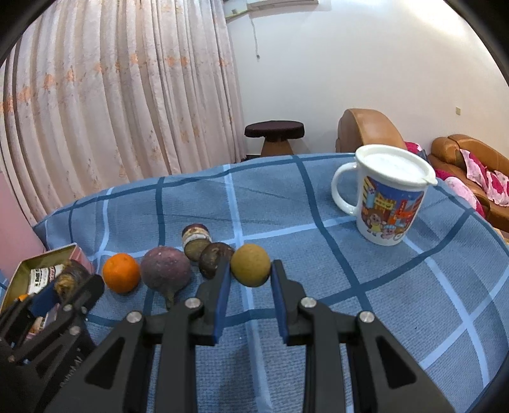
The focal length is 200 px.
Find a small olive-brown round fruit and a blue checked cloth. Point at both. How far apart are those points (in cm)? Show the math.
Small olive-brown round fruit: at (250, 263), depth ≈ 11.1 cm
Blue checked cloth: at (358, 274), depth ≈ 17.0 cm
Offset in the image plane ≈ 11.5 cm
Depth offset = 17.0 - 11.1 = 5.9 cm
Distance = √(offset in the image plane² + depth offset²) = √(11.5² + 5.9²) = 12.9 cm
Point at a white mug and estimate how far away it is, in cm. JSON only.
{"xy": [394, 178], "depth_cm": 14.0}
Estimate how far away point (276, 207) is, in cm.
25.4
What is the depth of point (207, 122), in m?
1.773
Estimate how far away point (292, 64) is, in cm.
169.6
